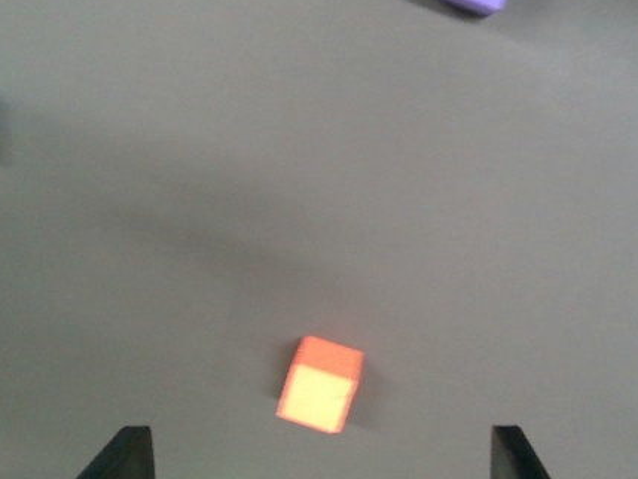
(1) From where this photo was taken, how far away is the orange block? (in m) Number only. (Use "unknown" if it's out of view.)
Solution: 0.559
